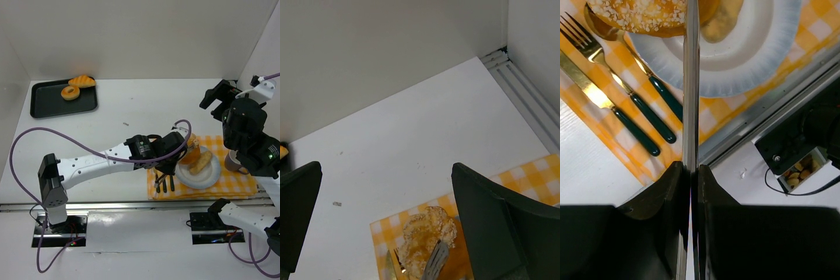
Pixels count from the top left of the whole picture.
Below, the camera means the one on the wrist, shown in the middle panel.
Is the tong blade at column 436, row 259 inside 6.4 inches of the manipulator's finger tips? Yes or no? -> no
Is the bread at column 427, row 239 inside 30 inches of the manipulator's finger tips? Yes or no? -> yes
